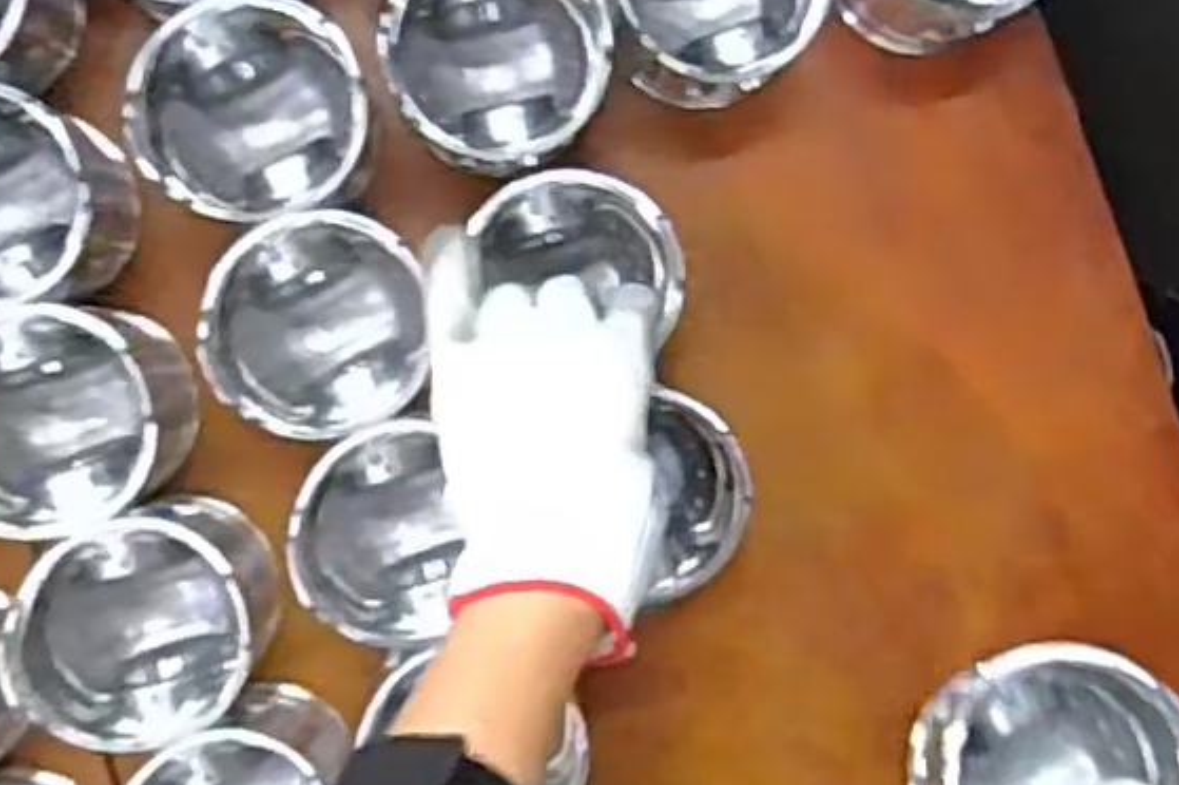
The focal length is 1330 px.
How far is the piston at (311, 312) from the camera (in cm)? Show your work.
Opposite edges: (316, 210), (316, 443)
Actual size ≈ 9.8 cm
Apparent size = 443 − 210 = 233 px
Distance = focal length × actual size ÷ apparent size = 1330 × 9.8 ÷ 233 = 55.9 cm
